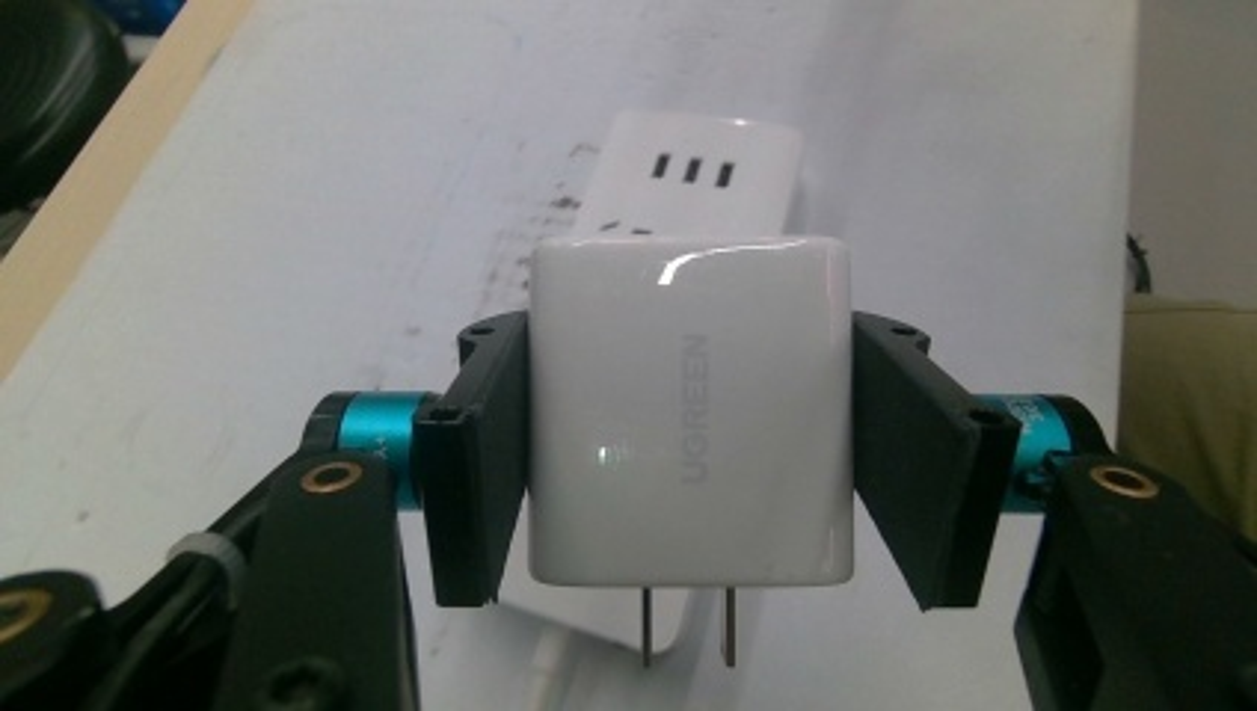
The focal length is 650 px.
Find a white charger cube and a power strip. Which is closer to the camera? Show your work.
White charger cube: at (692, 327), depth ≈ 8.3 cm
Power strip: at (695, 173), depth ≈ 27.3 cm
Compare the depths: 8.3 < 27.3
Answer: white charger cube
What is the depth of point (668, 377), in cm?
8.3
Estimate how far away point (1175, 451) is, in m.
0.34
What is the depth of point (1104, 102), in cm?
28.5
